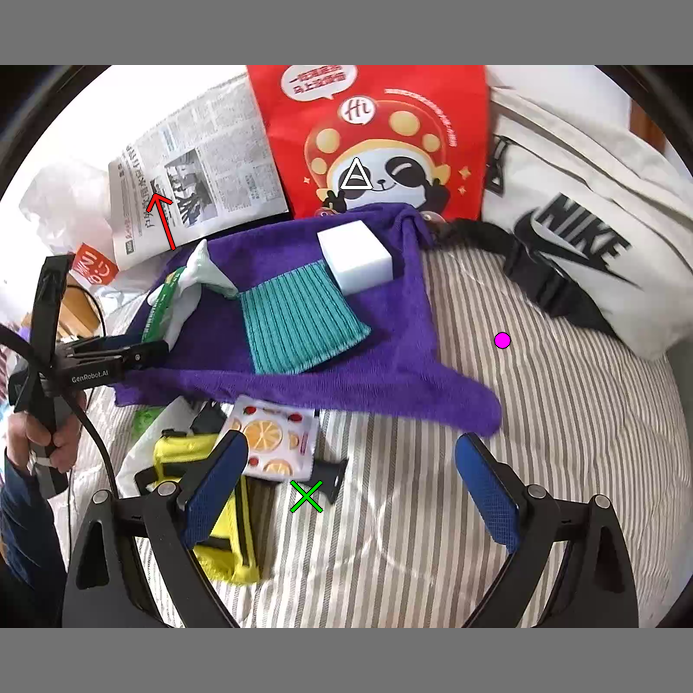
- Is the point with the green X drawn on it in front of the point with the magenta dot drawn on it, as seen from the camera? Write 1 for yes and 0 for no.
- 1
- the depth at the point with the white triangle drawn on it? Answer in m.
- 0.234 metres
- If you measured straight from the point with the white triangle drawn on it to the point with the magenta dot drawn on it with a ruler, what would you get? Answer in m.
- 0.221 metres
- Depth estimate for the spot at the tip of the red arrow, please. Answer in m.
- 0.244 metres
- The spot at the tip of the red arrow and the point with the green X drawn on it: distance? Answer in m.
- 0.414 metres
